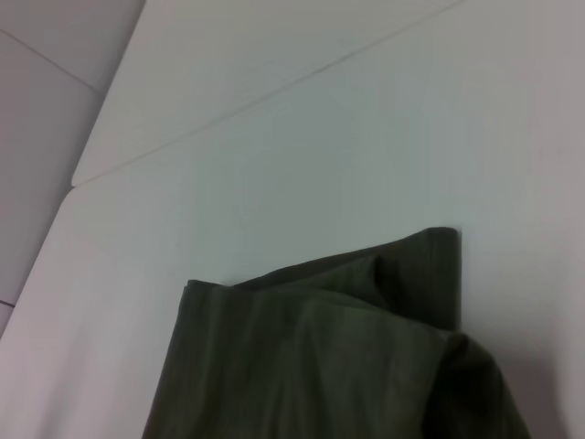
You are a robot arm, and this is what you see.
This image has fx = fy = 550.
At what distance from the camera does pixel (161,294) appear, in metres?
Roughly 0.524 m.
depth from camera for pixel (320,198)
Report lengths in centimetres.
About 41.1 cm from the camera.
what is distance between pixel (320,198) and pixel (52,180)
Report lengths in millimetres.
Around 659 mm, point to point.
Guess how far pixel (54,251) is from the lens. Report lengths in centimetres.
The depth is 82.6 cm.
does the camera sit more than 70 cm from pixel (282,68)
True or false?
false
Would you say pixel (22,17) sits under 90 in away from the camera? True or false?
true
